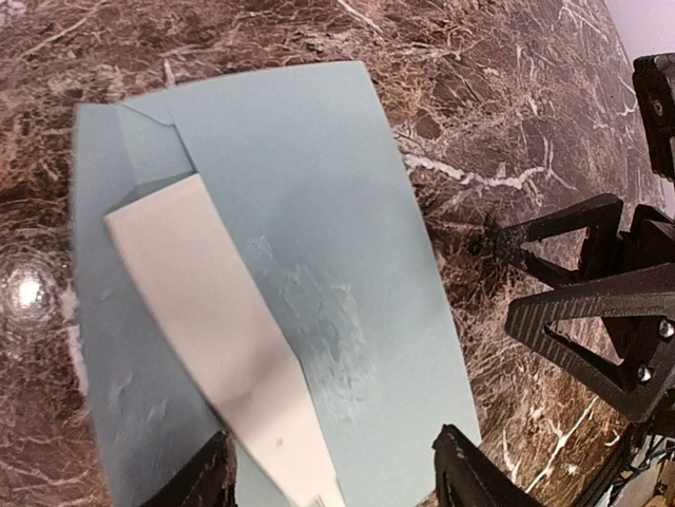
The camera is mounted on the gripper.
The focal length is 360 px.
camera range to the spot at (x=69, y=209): 10 centimeters
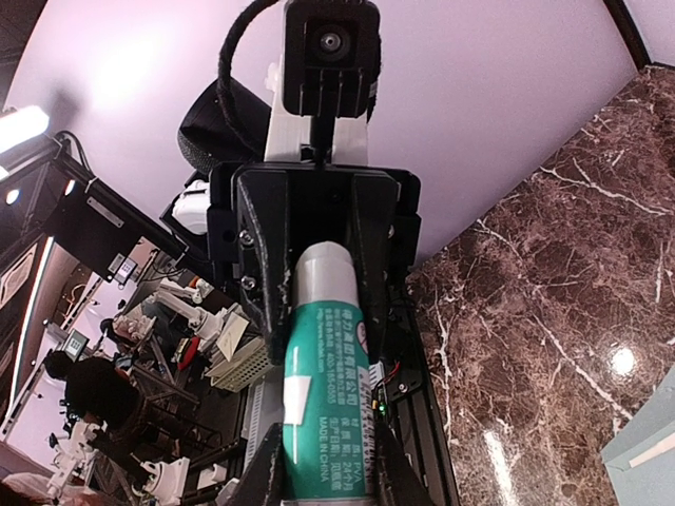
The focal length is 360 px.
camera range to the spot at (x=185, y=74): 54 centimeters
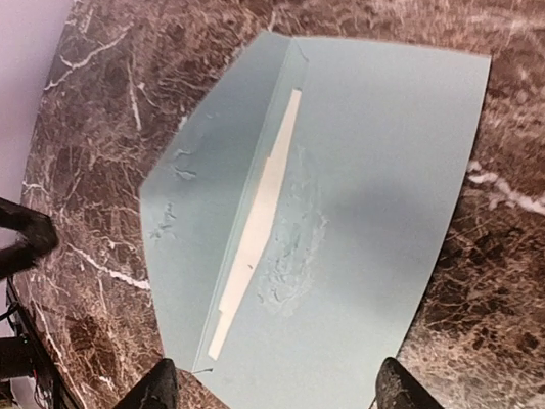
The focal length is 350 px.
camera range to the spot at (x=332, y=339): 15 centimeters
